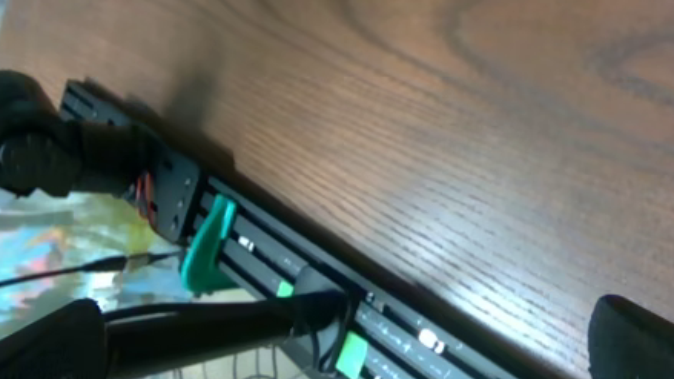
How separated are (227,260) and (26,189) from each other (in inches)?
6.12

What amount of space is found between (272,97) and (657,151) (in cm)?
26.6

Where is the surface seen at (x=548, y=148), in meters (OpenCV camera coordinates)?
(0.113, -0.022, 0.263)

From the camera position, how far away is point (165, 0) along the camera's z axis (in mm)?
502

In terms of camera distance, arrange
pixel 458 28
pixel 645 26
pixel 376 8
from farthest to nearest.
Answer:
pixel 376 8, pixel 458 28, pixel 645 26

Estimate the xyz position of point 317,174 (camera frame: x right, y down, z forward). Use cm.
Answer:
(-1.4, -1.2, 36.2)

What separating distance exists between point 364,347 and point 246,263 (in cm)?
11.7

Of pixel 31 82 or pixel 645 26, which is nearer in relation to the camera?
pixel 645 26

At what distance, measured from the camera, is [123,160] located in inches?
17.02

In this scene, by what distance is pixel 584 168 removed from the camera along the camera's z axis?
25.2cm

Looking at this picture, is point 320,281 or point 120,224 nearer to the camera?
point 320,281

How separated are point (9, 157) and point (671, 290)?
0.400 metres

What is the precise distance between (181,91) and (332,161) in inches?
7.96

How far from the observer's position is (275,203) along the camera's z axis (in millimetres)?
385

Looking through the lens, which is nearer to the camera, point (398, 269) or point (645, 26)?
point (645, 26)

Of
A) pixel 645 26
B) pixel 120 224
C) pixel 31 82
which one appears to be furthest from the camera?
pixel 120 224

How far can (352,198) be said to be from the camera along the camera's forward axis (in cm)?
34.1

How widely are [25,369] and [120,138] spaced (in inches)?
15.54

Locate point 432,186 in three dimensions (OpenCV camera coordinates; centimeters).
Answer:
(5.8, -0.2, 30.5)

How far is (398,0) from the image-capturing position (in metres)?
0.326

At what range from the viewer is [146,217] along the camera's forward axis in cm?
43.8

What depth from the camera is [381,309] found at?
0.300 meters

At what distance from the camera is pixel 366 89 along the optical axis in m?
0.339
